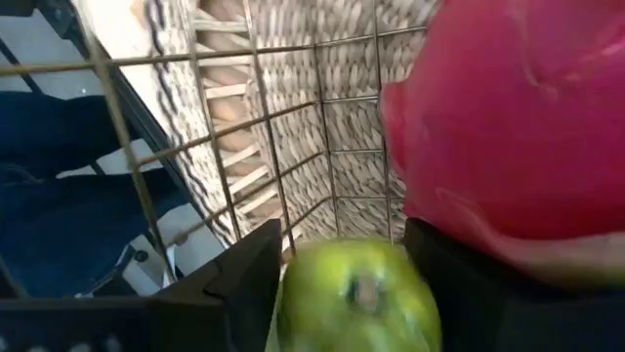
[request] The pink dragon fruit at pixel (498, 127) — how much sideways and how much up or down to line up?
A. 3cm right, 4cm up
B. 3cm right, 4cm down
C. 3cm left, 4cm up
D. 3cm left, 4cm down
[reply] A
[request] The green pepper at pixel (356, 292): nearer than 1cm to the end effector's fingertips?
A. Yes
B. No
[reply] B
